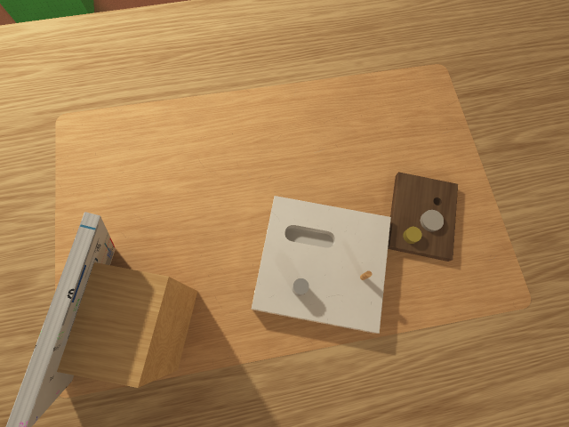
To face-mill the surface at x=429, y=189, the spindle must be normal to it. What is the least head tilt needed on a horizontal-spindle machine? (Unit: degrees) 90
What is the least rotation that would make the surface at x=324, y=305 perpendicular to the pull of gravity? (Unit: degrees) 0
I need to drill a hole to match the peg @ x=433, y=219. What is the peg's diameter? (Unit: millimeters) 25
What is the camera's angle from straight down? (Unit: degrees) 17
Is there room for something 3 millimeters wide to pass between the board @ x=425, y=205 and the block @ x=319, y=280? Yes.
